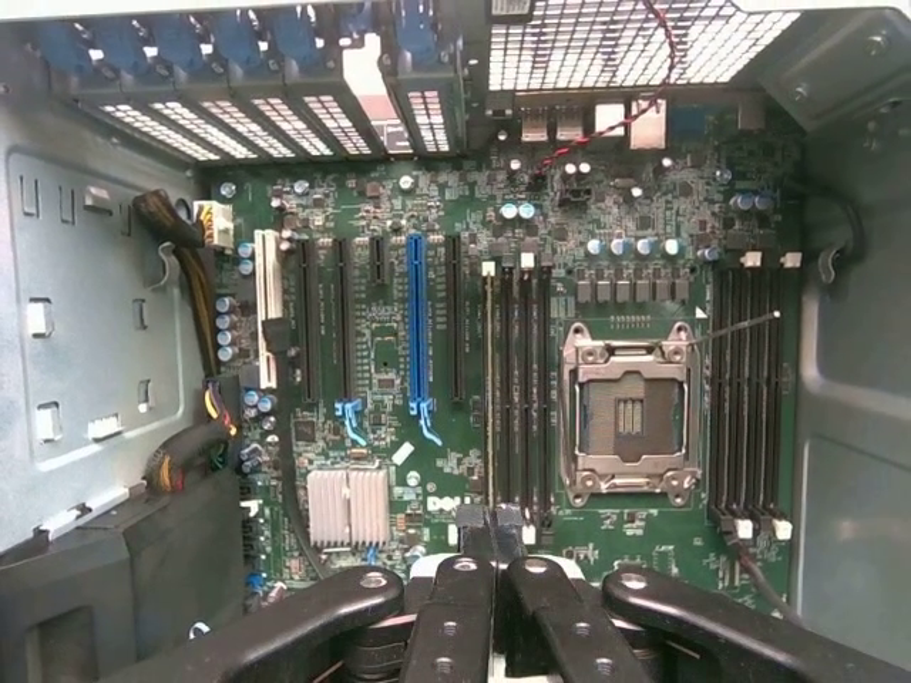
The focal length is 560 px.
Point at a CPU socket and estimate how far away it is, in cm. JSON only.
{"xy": [628, 423], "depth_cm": 31.1}
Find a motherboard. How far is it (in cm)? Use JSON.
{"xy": [561, 342], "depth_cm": 31.2}
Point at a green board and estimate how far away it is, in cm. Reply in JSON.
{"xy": [352, 199], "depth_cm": 31.2}
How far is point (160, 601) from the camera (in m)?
0.227
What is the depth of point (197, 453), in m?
0.261
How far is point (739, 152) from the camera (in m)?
0.301
